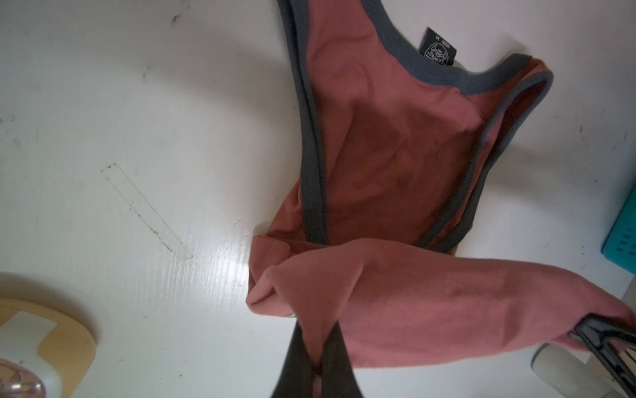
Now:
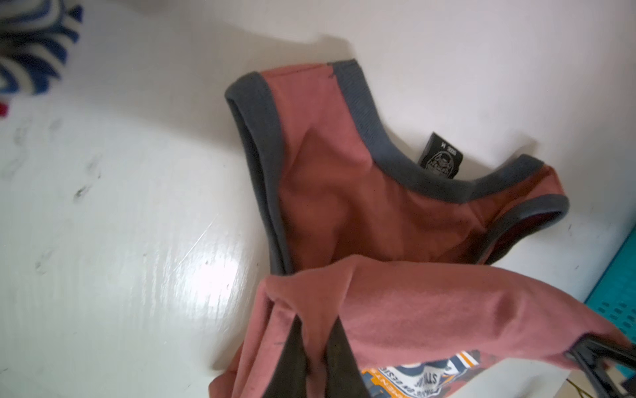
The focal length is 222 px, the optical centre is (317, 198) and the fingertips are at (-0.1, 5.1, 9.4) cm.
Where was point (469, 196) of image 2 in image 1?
[465, 88]
